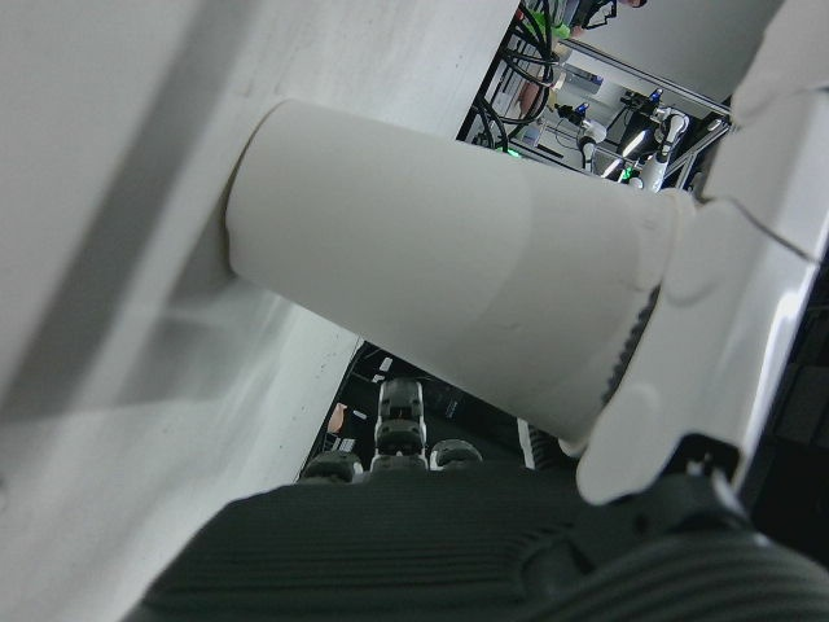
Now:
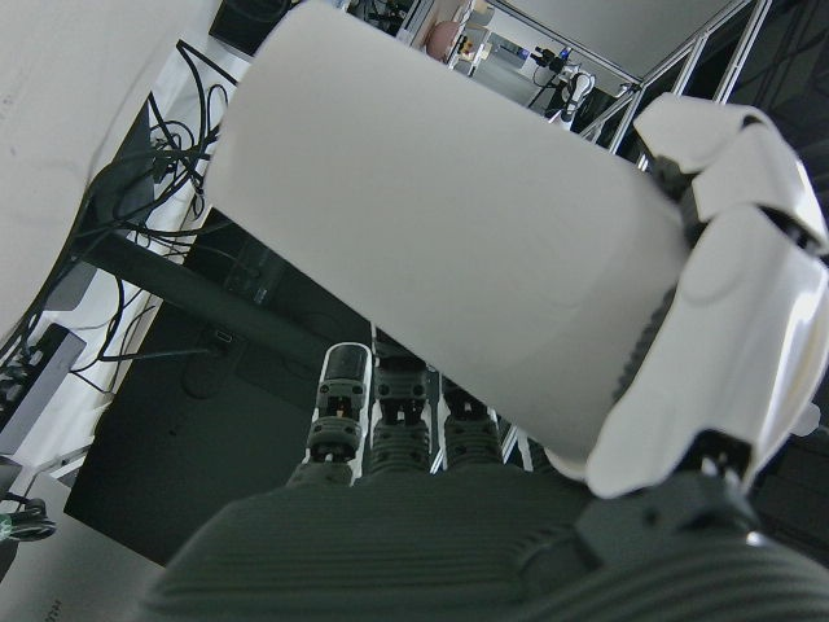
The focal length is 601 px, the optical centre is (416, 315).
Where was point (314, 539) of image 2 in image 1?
on the gripper
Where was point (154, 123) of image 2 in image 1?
hidden
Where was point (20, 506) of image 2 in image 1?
hidden
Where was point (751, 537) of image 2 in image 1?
on the gripper
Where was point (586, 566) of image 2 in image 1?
on the gripper
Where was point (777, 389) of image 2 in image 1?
on the gripper
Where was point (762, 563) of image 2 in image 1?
on the gripper
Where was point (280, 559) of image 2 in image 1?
on the gripper
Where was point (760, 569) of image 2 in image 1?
on the gripper
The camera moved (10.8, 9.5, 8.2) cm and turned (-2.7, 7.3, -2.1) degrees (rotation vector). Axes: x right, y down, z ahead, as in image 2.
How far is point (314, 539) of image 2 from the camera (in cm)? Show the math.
Match in image 1: it moves with the camera, so can't triangulate
Estimated depth ≈ 8.3 cm
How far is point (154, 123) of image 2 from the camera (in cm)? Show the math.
Match in image 1: hidden, so can't triangulate
Estimated depth ≈ 58.7 cm
